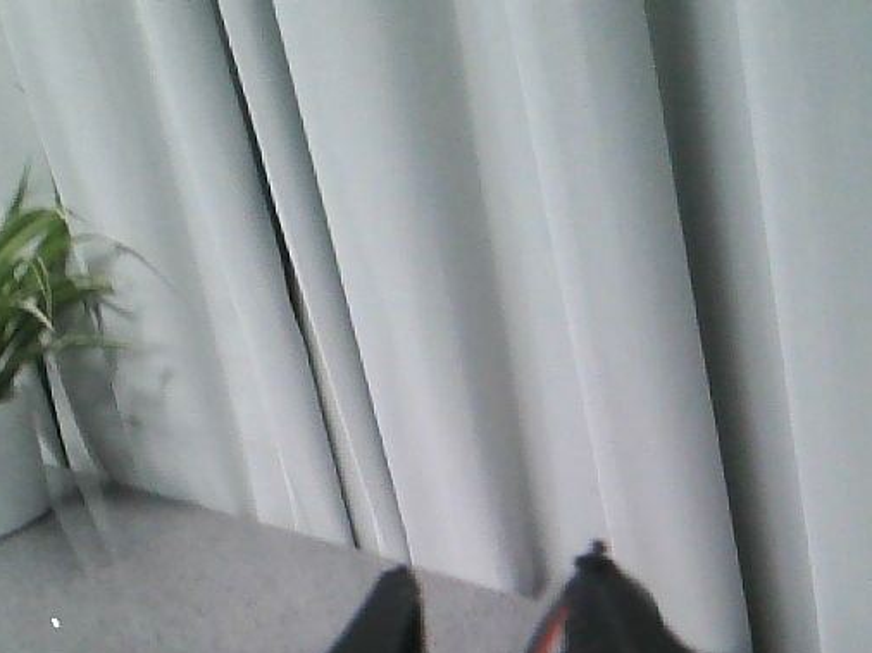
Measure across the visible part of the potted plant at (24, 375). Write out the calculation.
Physical size ≈ 34.6 cm
Opposite edges: (24, 178), (24, 522)
Size in the image = 522 - 178 = 344 px
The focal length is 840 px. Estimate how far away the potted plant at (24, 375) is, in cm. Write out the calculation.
Distance from the camera = focal length · physical size / size in the image = 840 · 34.6 / 344 = 84.5 cm
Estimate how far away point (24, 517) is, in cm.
87.4
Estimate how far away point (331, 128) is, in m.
0.51
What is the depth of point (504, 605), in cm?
55.3
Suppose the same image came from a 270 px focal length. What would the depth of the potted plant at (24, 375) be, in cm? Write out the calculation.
Distance from the camera = focal length · physical size / size in the image = 270 · 34.6 / 344 = 27.2 cm
